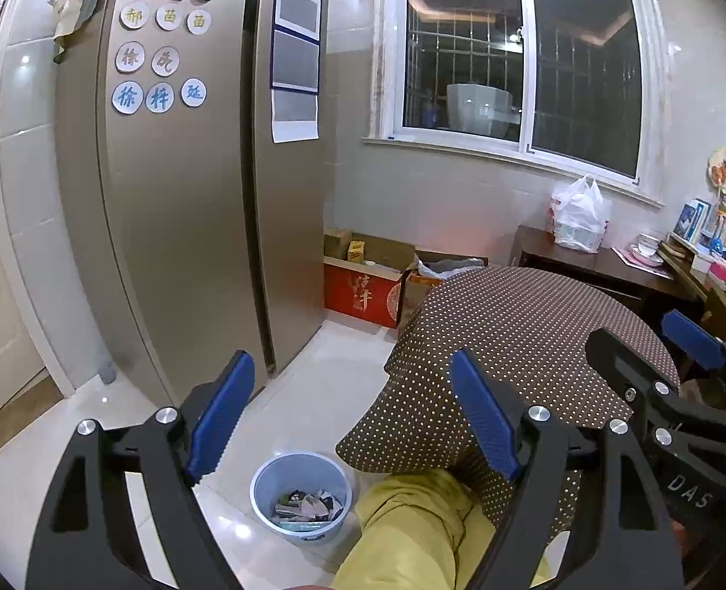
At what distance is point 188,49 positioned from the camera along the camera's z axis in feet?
1.54

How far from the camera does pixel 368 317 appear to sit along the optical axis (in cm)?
168.5

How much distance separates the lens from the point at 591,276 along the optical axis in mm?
926

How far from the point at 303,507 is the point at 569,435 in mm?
870

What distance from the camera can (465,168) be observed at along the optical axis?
134.5 cm

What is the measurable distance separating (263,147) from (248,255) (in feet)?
1.17

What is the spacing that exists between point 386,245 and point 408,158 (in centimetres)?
49.4

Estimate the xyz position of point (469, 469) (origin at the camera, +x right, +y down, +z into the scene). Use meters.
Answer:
(0.183, 0.301, 0.445)

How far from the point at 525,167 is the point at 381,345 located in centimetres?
112.6

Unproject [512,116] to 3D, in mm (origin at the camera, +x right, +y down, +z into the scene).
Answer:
(789, -910, 1266)

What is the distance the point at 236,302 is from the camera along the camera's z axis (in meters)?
0.95

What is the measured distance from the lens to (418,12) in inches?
44.51

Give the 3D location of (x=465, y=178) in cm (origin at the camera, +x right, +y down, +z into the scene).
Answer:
(50.3, -55.7, 136.6)

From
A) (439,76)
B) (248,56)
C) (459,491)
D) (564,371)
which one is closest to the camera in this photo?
(564,371)

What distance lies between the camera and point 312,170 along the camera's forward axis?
1.15m

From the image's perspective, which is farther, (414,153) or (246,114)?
(414,153)

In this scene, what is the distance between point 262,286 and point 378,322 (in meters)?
0.78

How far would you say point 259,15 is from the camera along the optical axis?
593 millimetres

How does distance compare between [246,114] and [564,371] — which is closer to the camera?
[564,371]

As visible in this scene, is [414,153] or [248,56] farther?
[414,153]

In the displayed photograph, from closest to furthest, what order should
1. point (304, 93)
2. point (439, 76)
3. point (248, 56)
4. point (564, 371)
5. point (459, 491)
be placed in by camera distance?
point (564, 371) < point (459, 491) < point (248, 56) < point (304, 93) < point (439, 76)

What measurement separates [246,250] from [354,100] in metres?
1.04

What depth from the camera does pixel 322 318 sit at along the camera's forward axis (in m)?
1.61
